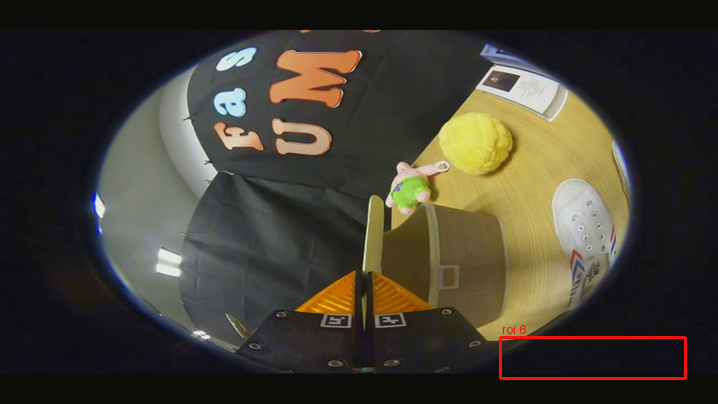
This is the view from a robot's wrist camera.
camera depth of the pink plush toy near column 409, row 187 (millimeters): 503
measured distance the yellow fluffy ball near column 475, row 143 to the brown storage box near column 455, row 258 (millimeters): 218
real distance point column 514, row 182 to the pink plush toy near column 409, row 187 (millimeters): 299
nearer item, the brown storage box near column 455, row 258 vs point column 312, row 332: point column 312, row 332
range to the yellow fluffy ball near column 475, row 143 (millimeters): 249
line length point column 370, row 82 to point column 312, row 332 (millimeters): 732
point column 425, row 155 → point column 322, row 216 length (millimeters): 703
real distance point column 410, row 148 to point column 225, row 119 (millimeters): 959
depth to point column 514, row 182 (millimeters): 233
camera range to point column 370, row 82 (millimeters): 506
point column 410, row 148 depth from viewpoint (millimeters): 773
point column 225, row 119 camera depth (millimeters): 627
